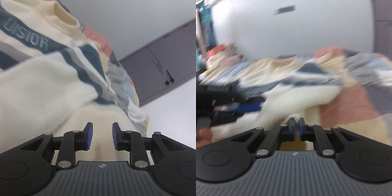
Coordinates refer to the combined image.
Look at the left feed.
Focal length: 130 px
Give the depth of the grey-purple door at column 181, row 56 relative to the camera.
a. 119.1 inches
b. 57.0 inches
b
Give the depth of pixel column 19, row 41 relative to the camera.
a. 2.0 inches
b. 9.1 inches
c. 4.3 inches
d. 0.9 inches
b
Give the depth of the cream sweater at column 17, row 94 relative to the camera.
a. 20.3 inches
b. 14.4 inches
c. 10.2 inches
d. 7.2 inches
d
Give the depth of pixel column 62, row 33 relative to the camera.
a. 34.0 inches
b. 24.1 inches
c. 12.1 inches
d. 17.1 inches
d
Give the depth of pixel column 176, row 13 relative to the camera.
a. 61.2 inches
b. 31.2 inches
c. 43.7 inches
a
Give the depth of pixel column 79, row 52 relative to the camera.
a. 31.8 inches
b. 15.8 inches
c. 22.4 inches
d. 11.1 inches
b
